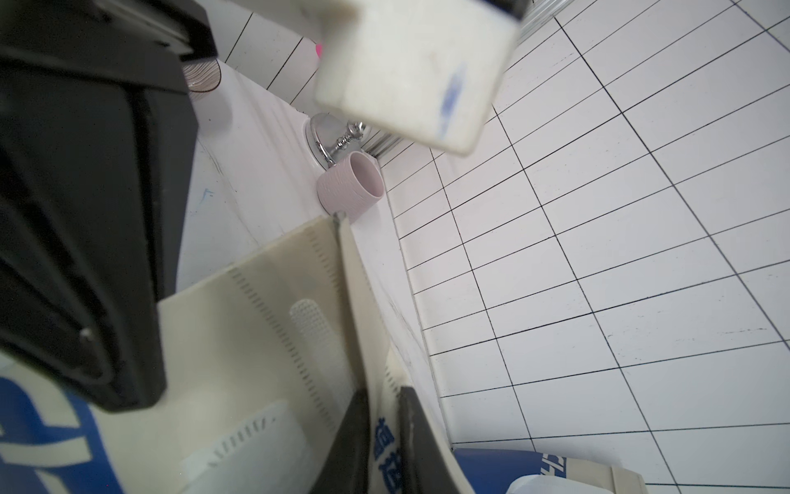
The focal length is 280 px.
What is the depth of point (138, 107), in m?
0.069
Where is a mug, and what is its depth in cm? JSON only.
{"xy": [349, 186], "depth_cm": 46.3}
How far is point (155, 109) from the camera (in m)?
0.072
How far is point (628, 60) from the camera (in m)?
0.466
